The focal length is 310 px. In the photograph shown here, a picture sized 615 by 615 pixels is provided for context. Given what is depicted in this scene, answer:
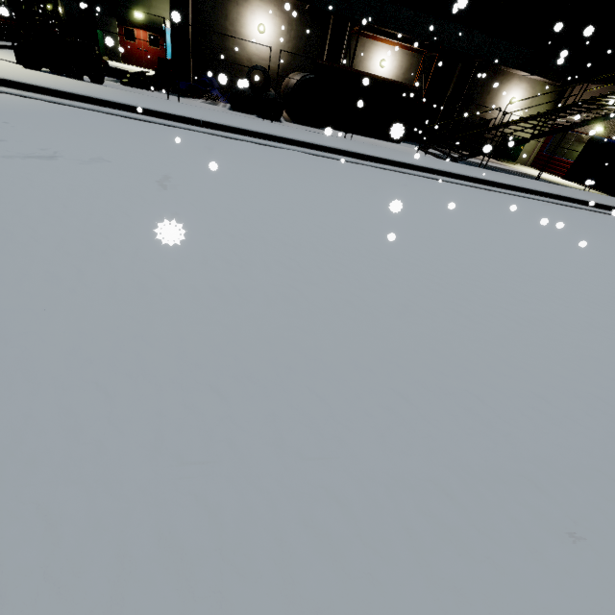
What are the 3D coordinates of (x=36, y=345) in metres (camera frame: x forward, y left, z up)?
(1.94, 1.71, -0.24)

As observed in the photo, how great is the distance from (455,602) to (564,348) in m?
2.92

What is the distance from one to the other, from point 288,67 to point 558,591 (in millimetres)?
21717

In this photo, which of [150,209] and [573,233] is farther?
[573,233]

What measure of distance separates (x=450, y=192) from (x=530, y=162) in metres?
19.2

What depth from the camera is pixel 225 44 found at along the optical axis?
1628 cm

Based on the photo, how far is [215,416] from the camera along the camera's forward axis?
5.91 feet

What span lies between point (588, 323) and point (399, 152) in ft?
33.7

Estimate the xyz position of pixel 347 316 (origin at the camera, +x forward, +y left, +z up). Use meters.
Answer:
(2.88, -0.37, -0.09)

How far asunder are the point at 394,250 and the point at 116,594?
429cm

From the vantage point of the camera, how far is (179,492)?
1458 millimetres

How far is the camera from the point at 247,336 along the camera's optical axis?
7.82 feet

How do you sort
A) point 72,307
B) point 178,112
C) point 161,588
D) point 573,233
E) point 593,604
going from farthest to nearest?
point 178,112 → point 573,233 → point 72,307 → point 593,604 → point 161,588

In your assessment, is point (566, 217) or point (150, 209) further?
point (566, 217)

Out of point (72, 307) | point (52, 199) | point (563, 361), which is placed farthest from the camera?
point (52, 199)

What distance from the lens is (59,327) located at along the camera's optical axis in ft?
6.88

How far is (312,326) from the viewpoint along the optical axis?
2664mm

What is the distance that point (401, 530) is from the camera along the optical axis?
1.52m

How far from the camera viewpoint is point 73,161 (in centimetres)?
466

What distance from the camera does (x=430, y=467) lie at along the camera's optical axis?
182 cm

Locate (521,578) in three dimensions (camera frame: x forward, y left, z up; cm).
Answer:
(146, -101, -129)

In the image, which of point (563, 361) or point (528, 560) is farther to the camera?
point (563, 361)

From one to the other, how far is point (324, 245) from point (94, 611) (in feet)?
12.1
